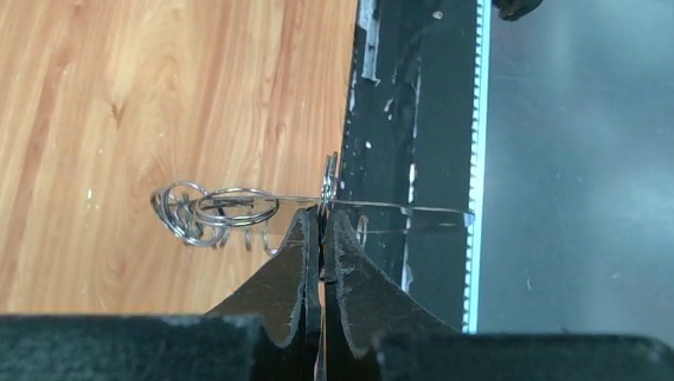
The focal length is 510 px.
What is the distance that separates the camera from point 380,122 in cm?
47.1

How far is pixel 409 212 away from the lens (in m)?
0.458

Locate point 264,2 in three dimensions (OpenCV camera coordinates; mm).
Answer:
(-70, -181, 482)

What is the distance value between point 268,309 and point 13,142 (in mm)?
451

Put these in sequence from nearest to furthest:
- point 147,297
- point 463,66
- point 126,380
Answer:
point 126,380, point 147,297, point 463,66

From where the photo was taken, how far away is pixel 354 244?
116 millimetres

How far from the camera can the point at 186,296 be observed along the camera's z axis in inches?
16.90

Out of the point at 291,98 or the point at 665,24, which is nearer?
the point at 291,98

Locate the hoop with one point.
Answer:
(431,214)

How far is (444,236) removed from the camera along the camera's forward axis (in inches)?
18.02

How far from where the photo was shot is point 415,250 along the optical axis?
0.453 m

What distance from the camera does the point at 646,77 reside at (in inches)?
19.97

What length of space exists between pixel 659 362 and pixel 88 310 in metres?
0.468

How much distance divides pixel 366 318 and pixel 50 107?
0.459 metres

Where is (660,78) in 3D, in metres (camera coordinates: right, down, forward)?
(0.323, -0.112, 0.509)

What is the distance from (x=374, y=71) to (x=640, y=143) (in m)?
0.265

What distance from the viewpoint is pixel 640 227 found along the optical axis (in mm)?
479

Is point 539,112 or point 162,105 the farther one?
point 539,112
